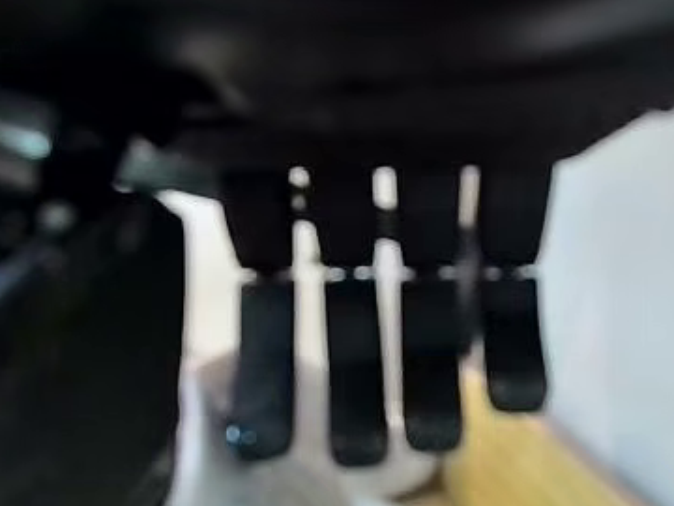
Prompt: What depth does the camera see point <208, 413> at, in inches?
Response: Approximately 3.8 in

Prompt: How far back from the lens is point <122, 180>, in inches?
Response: Approximately 3.1 in

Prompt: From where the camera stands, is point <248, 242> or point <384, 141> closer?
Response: Point <384, 141>

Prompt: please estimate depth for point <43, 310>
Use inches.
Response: Approximately 2.6 in

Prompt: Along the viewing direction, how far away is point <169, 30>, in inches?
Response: Approximately 2.2 in

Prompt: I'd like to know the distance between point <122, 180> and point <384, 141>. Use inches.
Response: Approximately 1.4 in

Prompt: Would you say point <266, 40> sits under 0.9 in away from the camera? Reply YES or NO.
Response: NO

